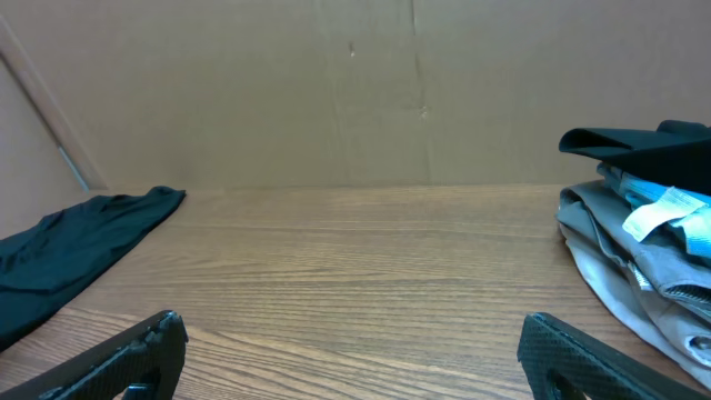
I'm trying to figure out if point (324, 262) or point (142, 179) is closer to the camera. Which?
A. point (142, 179)
B. point (324, 262)
=> B
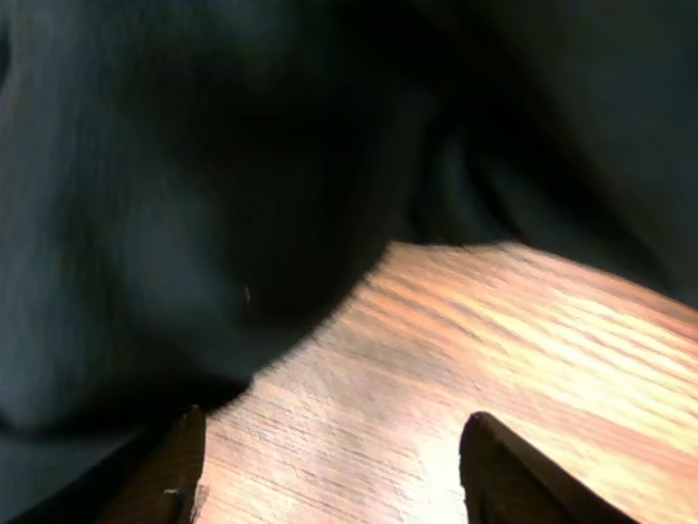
I'm trying to figure out if point (388, 501) or point (495, 172) is closer to the camera. Which?
A. point (495, 172)
B. point (388, 501)
=> A
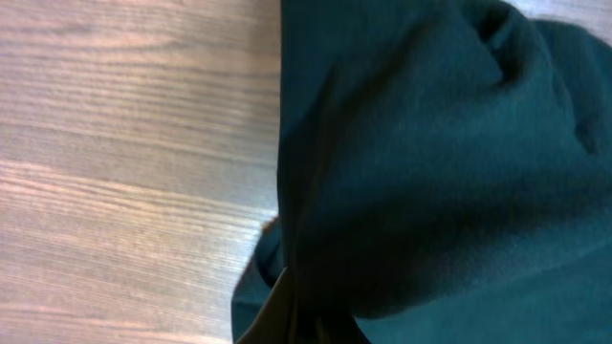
I'm trying to figure out if point (108, 151) or point (159, 39) is closer to the camera. Which?
A. point (108, 151)
B. point (159, 39)
=> B
